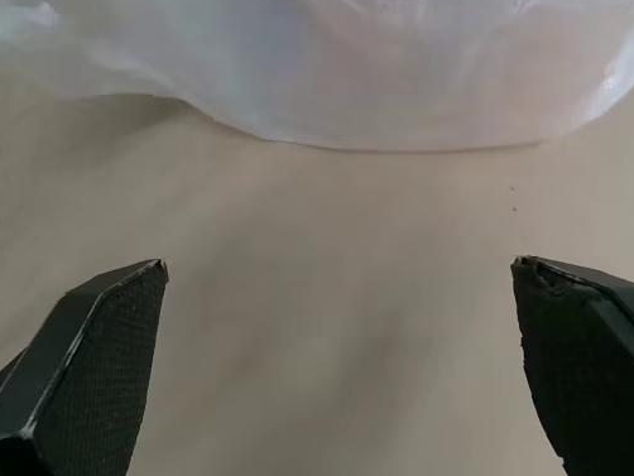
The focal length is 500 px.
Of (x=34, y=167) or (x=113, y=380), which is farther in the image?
(x=34, y=167)

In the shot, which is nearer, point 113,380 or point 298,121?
point 113,380

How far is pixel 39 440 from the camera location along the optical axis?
0.06 meters

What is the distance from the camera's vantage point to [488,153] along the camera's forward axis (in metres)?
0.23

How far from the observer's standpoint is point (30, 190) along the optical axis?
0.589 ft

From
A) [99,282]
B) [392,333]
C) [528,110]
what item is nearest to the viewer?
[99,282]

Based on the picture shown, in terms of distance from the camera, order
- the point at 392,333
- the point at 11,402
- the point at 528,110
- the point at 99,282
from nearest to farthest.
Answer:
the point at 11,402 → the point at 99,282 → the point at 392,333 → the point at 528,110

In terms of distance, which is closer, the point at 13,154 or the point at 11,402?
the point at 11,402

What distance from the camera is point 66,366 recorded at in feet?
0.20

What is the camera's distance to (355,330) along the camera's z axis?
0.529ft

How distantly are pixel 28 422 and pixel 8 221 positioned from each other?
5.64 inches

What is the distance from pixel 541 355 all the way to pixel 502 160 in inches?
6.12

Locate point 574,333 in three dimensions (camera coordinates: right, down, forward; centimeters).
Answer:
(4.0, 1.5, 7.9)

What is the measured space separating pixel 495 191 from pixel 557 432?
0.15 metres

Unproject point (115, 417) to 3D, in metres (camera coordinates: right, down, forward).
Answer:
(-0.030, 0.027, 0.072)

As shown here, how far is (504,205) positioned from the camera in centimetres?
21.8

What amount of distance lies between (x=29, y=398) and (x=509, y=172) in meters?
0.21

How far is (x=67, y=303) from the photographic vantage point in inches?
2.80

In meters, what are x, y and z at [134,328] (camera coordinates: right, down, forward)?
(-0.031, 0.016, 0.083)

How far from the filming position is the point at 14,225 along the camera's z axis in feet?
0.56

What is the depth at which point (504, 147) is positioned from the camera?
23.0 centimetres

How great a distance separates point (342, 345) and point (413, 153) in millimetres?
101

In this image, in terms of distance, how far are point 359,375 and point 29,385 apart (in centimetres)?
10.3
